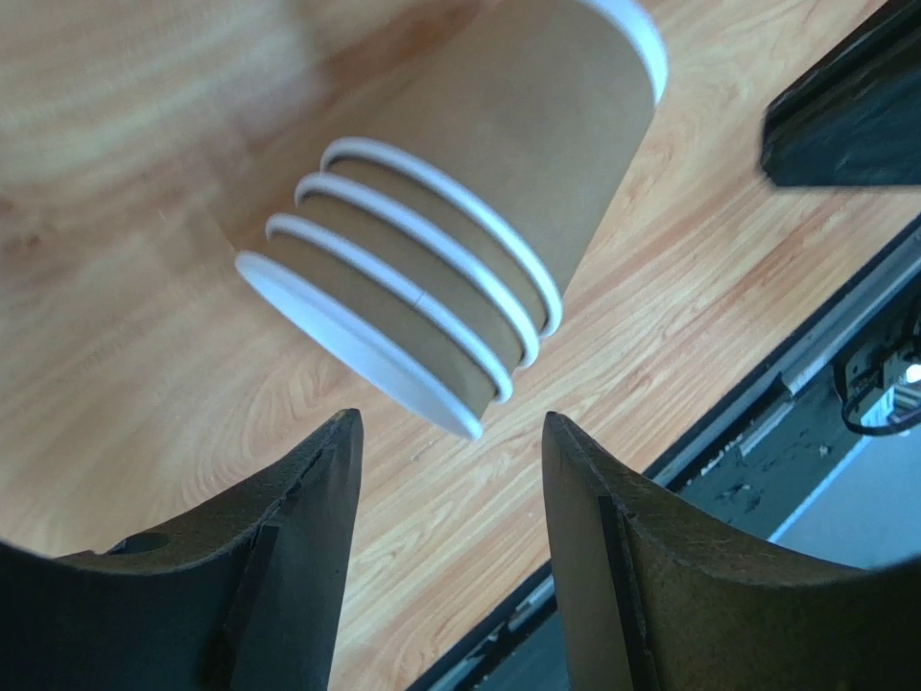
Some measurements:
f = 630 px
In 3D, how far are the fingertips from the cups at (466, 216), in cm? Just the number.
5
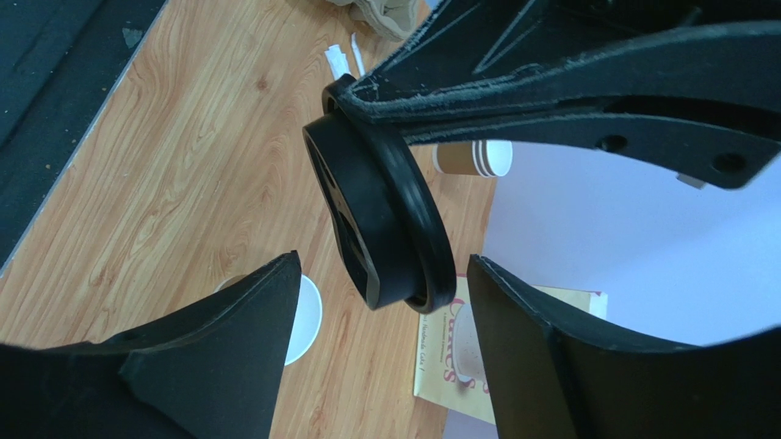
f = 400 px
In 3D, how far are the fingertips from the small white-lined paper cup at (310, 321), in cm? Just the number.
27
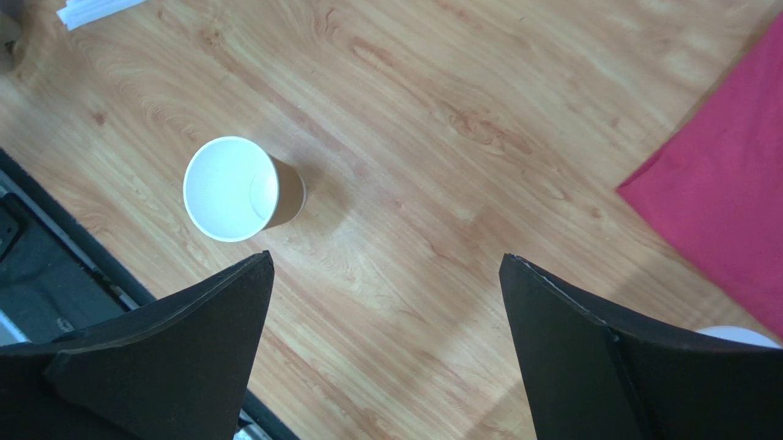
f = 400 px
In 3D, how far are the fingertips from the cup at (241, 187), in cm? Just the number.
29
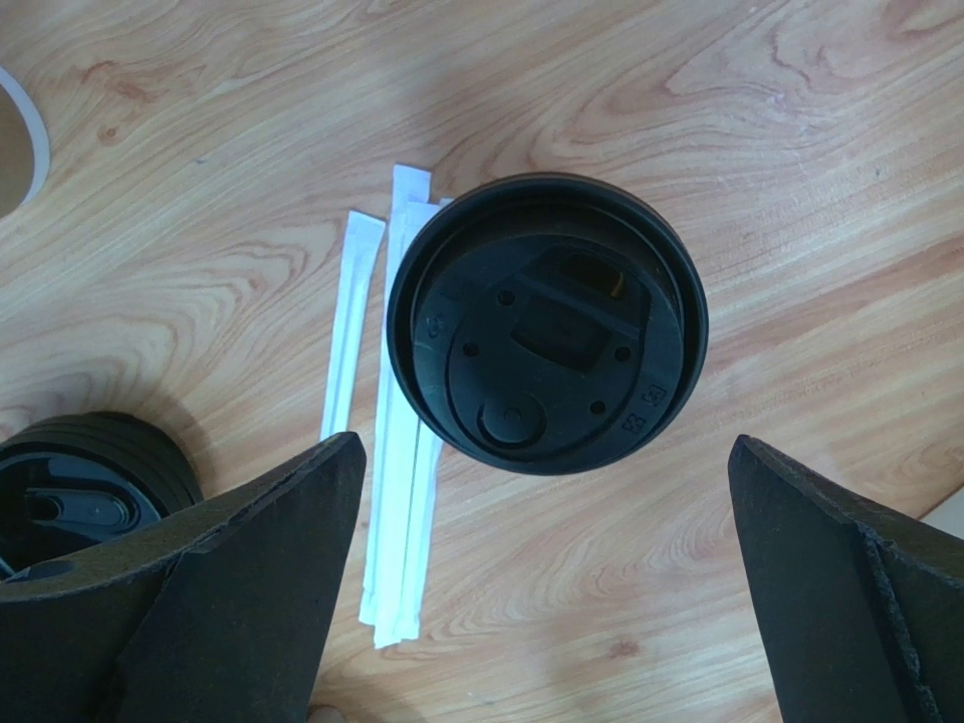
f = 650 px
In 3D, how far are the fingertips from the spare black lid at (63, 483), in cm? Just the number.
26
